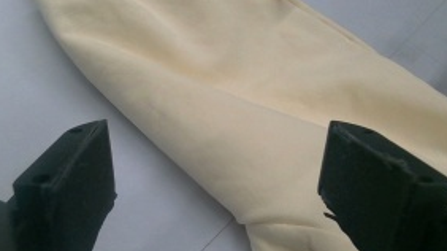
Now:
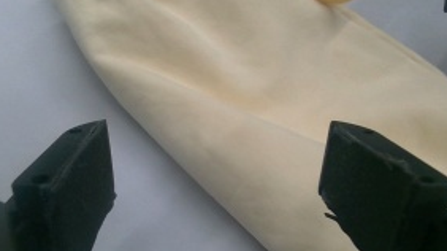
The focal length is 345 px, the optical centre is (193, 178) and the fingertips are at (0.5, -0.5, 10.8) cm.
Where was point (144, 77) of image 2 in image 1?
[105, 52]
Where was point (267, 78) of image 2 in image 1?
[217, 54]
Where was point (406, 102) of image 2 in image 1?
[342, 74]
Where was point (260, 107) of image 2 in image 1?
[211, 79]
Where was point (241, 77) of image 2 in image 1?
[194, 53]
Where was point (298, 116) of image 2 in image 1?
[247, 87]
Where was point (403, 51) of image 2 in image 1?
[342, 33]
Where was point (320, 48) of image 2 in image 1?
[268, 30]
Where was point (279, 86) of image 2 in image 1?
[229, 61]
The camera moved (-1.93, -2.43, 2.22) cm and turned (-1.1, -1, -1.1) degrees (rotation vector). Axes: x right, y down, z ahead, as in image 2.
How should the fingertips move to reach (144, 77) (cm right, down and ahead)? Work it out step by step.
In image 1: (105, 52)
Lens distortion: small
With the camera's turn undone = (105, 52) rotated by (1.1, 1, 1.1) degrees = (113, 43)
Disparity in y = 43 - 77 = -34 px
Pixels from centre = 43 - 178 = -135 px
Depth = (focal length * move down - pixels from centre * move ahead) / disparity = (345 * (-2.43) - (-135) * 2.22) / (-34) = (-838.35 - (-299.7)) / (-34) = -538.65 / (-34) = 15.8 cm
Right of the camera = (x - centre x) * depth / focal length = (144 - 193) * 15.8 / 345 = -2.2 cm
Down from the camera = (y - centre y) * depth / focal length = (77 - 178) * 15.8 / 345 = -4.6 cm
Offset = (right, down, depth) - fingertips = (-2.2, -4.6, 15.8) - (0.5, -0.5, 10.8) = (-2.7, -4.1, 5.0) cm
Between the fingers? no
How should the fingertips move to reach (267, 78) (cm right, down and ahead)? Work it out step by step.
In image 1: (217, 54)
Lens distortion: small
With the camera's turn undone = (217, 54) rotated by (1.1, 1, 1.1) degrees = (226, 47)
Disparity in x = 226 - 267 = -41 px
Pixels from centre = 226 - 193 = 33 px
Depth = (focal length * move right - pixels from centre * move ahead) / disparity = (345 * (-1.93) - 33 * 2.22) / (-41) = (-665.85 - 73.26) / (-41) = -739.11 / (-41) = 18.0 cm
Right of the camera = (x - centre x) * depth / focal length = (267 - 193) * 18.0 / 345 = 3.9 cm
Down from the camera = (y - centre y) * depth / focal length = (78 - 178) * 18.0 / 345 = -5.2 cm
Offset = (right, down, depth) - fingertips = (3.9, -5.2, 18.0) - (0.5, -0.5, 10.8) = (3.4, -4.7, 7.2) cm
Between the fingers? no
